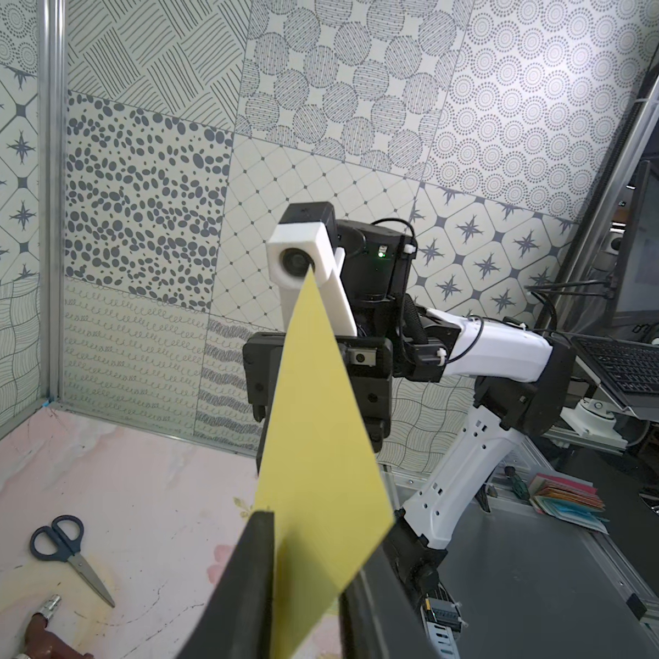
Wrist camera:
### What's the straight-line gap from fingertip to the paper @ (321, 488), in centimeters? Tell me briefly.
About 1.8 centimeters straight-line.

